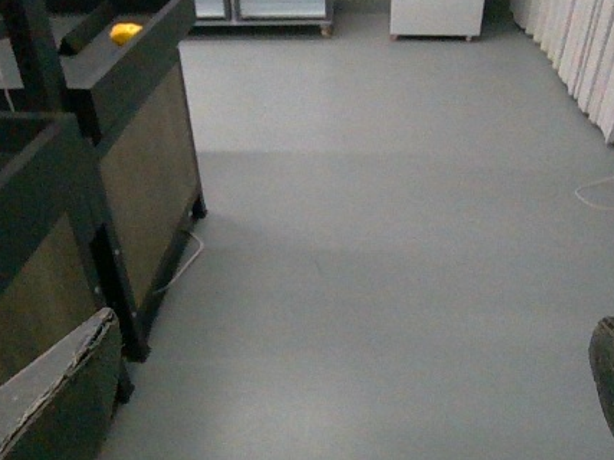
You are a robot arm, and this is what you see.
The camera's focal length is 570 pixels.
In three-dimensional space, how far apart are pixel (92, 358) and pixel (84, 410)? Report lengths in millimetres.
8 millimeters
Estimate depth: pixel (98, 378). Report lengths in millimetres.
90 millimeters
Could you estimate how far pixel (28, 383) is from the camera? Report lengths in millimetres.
79 millimeters
